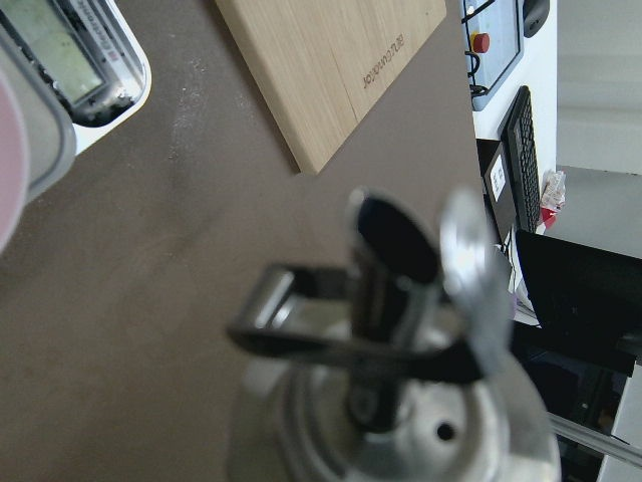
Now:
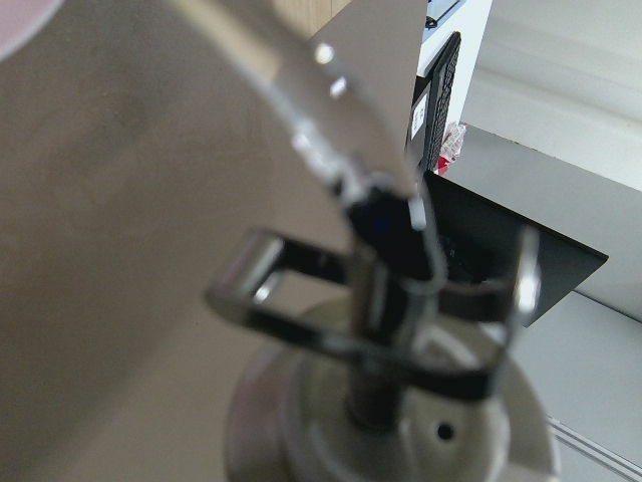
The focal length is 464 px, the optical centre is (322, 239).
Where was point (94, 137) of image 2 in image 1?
[154, 279]
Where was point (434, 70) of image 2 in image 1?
[508, 128]
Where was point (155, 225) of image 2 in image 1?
[226, 343]
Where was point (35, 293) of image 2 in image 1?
[123, 423]
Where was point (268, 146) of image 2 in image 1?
[325, 247]
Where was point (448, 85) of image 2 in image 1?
[529, 138]
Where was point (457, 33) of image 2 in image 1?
[524, 87]
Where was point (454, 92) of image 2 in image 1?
[539, 142]
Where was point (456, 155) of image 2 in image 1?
[561, 203]
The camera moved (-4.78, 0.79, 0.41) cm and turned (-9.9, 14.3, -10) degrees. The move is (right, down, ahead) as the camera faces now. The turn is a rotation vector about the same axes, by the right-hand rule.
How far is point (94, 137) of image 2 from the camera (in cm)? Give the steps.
Match in image 1: (154, 279)
Lens distortion: small
Corrected for the turn = (154, 279) rotated by (9.9, -14.3, 10) degrees = (8, 153)
Disparity in x = 8 − 94 = -86 px
Pixels from centre = 8 − 322 = -314 px
Depth = (focal length × move right − pixels from centre × move ahead) / disparity = (464 × (-4.78) − (-314) × 0.41) / (-86) = (-2217.92 − (-128.74)) / (-86) = -2089.18 / (-86) = 24.3 cm
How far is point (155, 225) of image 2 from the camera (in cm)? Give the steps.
Match in image 1: (226, 343)
Lens distortion: small
Corrected for the turn = (226, 343) rotated by (9.9, -14.3, 10) degrees = (88, 237)
Disparity in x = 88 − 155 = -67 px
Pixels from centre = 88 − 322 = -234 px
Depth = (focal length × move right − pixels from centre × move ahead) / disparity = (464 × (-4.78) − (-234) × 0.41) / (-67) = (-2217.92 − (-95.94)) / (-67) = -2121.98 / (-67) = 31.7 cm
